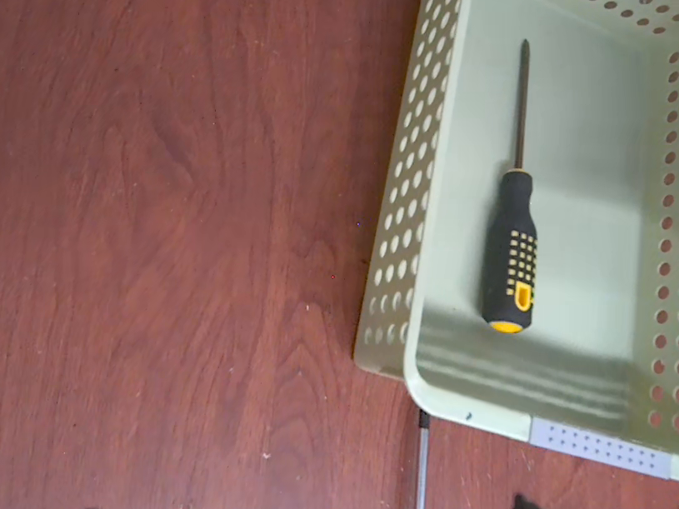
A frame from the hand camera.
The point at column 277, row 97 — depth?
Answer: 12.7 in
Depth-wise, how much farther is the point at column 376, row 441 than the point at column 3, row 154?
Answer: 1.9 in
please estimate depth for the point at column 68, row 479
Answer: 10.5 in
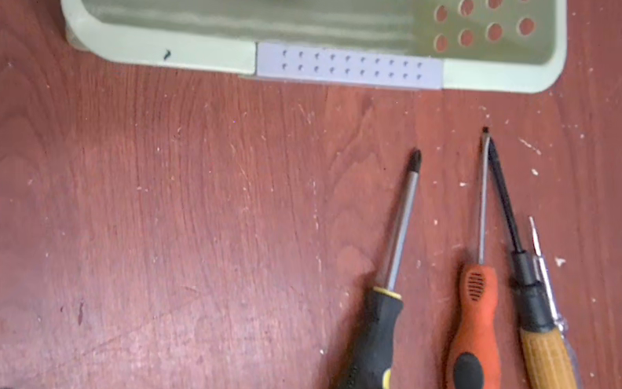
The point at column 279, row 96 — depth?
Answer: 10.7 in
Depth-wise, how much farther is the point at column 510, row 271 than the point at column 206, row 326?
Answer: 3.8 in
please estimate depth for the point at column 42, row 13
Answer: 8.2 in
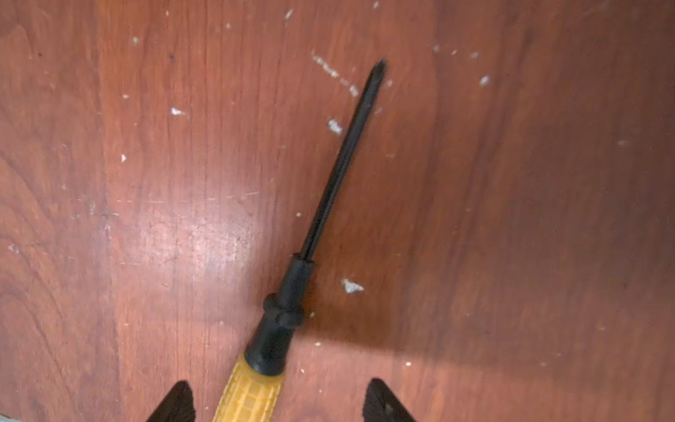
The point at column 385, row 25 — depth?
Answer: 4.1 in
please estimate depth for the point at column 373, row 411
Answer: 3.5 in
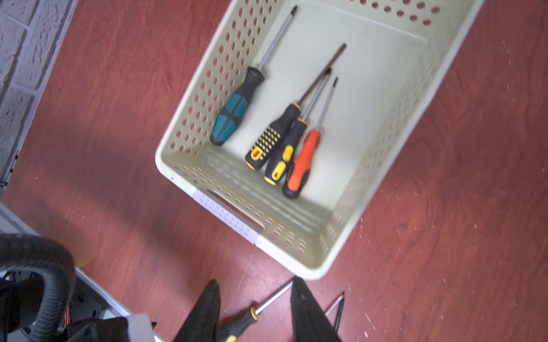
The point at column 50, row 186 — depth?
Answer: 14.4 in
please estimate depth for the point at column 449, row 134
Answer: 10.1 in
